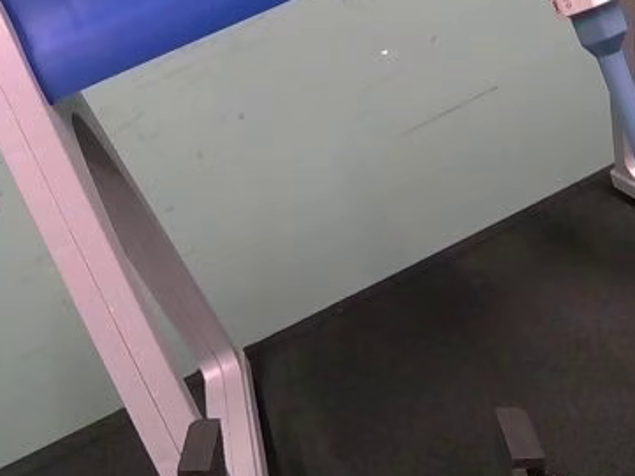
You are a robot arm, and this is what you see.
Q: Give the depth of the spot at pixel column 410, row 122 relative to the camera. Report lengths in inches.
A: Close to 27 in.
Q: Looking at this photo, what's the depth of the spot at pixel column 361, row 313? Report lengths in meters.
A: Close to 0.42 m.
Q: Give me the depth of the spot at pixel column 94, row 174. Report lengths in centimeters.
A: 31 cm, roughly.
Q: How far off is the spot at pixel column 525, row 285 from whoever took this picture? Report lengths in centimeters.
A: Depth: 38 cm.
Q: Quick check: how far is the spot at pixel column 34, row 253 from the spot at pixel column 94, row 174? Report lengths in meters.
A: roughly 0.39 m
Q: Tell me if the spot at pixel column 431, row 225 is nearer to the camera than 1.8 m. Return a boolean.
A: true
